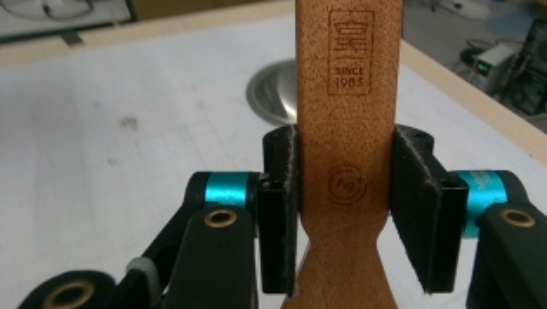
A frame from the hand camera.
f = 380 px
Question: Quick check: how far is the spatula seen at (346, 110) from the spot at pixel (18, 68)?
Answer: 507 mm

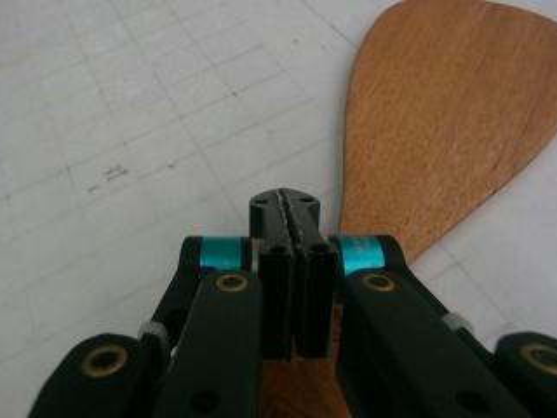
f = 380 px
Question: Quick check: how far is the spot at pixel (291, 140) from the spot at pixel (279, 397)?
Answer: 87 mm

